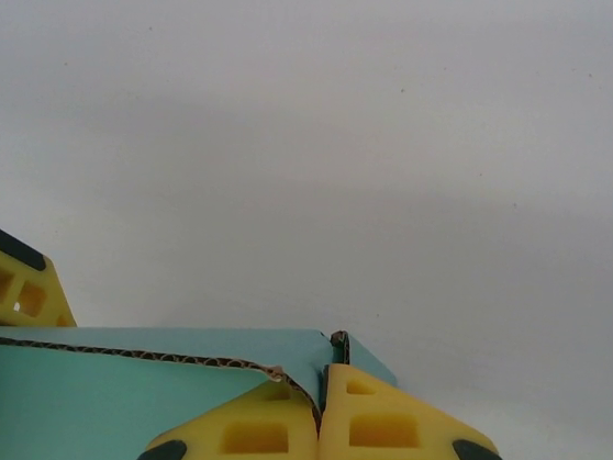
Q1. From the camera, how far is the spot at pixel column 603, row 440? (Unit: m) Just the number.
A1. 0.162

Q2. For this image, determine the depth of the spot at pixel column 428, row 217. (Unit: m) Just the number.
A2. 0.219

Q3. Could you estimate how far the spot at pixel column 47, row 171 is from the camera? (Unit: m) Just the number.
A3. 0.322

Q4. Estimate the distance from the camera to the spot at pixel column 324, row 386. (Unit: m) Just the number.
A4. 0.084

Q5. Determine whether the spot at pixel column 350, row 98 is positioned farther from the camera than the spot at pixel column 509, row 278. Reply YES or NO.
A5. YES

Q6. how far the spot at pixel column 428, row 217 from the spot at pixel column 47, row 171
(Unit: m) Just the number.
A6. 0.278

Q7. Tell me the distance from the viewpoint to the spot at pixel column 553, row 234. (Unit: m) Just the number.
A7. 0.197

